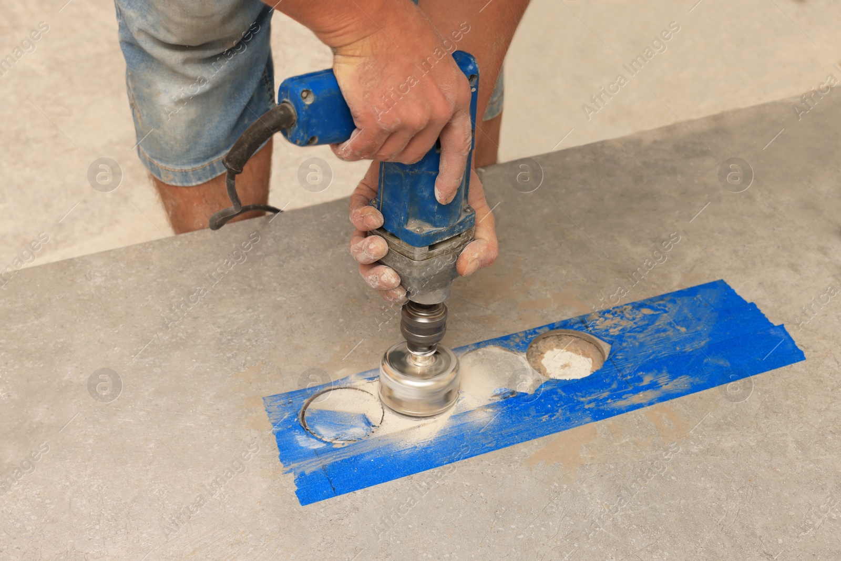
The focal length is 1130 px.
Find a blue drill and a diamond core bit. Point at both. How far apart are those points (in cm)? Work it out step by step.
Blue drill: at (402, 230), depth ≈ 92.1 cm
Diamond core bit: at (420, 365), depth ≈ 99.6 cm
Gap in the image plane ≈ 11.7 cm
Depth gap = 99.6 − 92.1 = 7.5 cm
Straight-line distance = √(gap in the image plane² + depth gap²) = √(11.7² + 7.5²) = 13.9 cm
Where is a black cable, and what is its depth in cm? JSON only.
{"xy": [244, 155], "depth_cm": 88.5}
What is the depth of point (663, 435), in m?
0.99
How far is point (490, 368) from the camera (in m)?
1.05
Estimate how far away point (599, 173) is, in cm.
129.6
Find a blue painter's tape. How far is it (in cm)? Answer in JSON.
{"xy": [621, 385], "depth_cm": 103.2}
